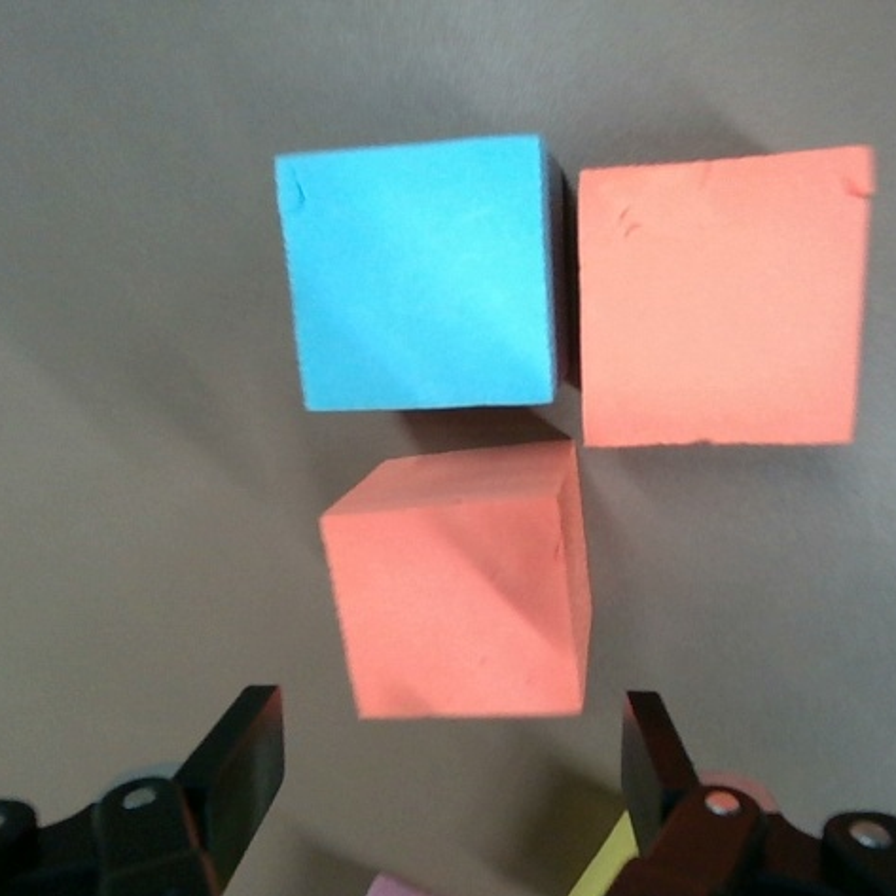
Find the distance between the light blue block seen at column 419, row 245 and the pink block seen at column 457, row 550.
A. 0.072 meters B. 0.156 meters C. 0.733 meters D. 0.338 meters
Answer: A. 0.072 meters
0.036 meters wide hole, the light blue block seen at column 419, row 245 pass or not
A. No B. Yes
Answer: A. No
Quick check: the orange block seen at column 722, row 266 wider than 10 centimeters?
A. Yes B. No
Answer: B. No
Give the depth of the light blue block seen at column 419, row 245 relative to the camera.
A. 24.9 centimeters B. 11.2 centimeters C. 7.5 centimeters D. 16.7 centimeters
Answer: D. 16.7 centimeters
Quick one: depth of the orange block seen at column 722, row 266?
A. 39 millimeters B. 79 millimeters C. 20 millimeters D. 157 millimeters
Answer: D. 157 millimeters
